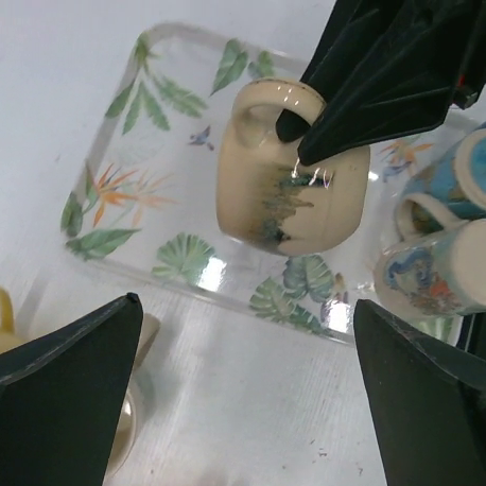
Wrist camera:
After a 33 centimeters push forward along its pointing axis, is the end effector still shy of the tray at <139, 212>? No.
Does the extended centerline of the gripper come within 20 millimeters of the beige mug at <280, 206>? No.
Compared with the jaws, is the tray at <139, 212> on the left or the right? Left.
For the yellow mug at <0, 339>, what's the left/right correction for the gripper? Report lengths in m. 0.224 meters to the left.
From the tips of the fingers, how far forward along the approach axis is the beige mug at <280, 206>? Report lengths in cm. 9.5 centimeters.
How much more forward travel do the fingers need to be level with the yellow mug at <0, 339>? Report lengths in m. 0.091 meters.
